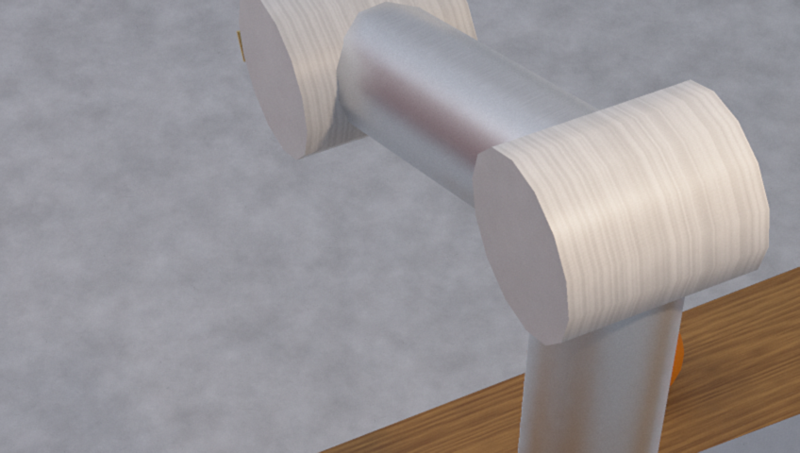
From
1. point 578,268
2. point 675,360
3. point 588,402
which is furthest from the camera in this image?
point 675,360

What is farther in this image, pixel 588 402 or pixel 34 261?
pixel 34 261

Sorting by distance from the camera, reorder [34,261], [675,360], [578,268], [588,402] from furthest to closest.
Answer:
1. [34,261]
2. [675,360]
3. [588,402]
4. [578,268]

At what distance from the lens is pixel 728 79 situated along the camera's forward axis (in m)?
3.035

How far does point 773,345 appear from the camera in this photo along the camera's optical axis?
6.082 feet

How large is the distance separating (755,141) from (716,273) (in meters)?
1.868

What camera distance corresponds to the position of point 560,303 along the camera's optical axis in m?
1.086

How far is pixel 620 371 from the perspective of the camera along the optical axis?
46.06 inches

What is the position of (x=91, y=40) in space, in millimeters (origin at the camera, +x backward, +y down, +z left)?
(-3097, -265, 439)

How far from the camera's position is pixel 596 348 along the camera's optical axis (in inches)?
45.49

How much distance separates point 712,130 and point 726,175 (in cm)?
2.4

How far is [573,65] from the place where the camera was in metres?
3.056

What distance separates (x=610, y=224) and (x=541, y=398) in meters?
0.173

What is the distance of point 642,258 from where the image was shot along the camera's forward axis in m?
1.083

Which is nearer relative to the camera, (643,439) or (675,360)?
(643,439)

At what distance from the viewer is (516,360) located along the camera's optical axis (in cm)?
269.0

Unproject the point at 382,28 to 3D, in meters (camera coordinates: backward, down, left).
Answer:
(-1.278, -0.116, 0.010)

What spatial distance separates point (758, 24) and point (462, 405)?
144.9 centimetres

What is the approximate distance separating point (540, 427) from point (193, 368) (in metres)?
1.489

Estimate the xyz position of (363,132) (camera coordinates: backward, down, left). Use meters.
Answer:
(-1.332, -0.057, 0.022)

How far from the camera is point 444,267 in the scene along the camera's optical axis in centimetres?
279.6

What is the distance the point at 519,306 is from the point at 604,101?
1.886m

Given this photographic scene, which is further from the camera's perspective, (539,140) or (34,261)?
(34,261)
